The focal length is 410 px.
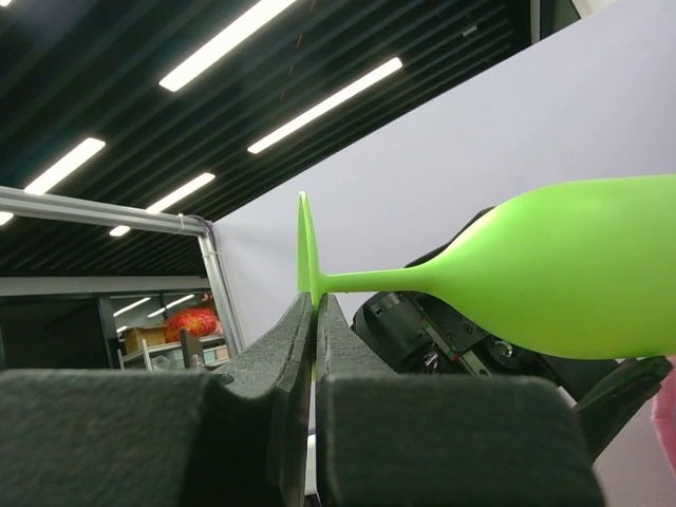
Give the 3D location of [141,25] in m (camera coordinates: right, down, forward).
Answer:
(-0.813, -0.943, 1.703)

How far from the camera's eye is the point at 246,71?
215.7cm

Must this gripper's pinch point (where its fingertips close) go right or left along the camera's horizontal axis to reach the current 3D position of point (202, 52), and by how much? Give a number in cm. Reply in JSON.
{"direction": "left", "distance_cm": 61.3}

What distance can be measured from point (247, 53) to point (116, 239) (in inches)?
92.02

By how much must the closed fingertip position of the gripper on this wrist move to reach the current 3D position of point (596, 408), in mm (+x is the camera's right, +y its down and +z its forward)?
(121, 50, 30)

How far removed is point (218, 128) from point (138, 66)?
0.704 metres

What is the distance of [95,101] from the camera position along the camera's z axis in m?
2.005

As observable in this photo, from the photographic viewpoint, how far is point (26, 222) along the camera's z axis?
115.85 inches

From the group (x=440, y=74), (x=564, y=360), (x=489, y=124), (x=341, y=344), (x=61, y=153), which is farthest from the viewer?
(x=440, y=74)

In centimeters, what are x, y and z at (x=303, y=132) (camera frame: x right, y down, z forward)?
(-22.5, -85.1, 295.6)

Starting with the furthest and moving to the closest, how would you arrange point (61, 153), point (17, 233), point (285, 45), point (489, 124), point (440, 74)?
1. point (17, 233)
2. point (440, 74)
3. point (61, 153)
4. point (285, 45)
5. point (489, 124)

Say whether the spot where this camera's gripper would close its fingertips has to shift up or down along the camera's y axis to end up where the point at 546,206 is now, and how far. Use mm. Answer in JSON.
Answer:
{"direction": "up", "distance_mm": 37}

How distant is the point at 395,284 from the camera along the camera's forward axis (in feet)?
0.535

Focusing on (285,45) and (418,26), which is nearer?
(285,45)

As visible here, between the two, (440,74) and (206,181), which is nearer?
(440,74)

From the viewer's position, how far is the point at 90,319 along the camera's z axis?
169.73 inches

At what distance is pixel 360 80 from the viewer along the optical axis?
2539 mm

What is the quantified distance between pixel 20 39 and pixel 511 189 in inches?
75.66

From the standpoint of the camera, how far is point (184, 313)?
449.7 cm

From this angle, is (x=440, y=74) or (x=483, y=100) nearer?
(x=483, y=100)

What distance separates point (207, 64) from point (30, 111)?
86.6 cm

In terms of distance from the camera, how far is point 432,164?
752 mm

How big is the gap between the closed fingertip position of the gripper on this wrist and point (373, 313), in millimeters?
208

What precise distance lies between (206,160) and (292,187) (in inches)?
86.72

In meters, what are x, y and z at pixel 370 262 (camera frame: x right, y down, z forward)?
(0.068, 0.022, 0.800)

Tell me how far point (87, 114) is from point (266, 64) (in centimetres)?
95.0

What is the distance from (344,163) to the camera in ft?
2.727
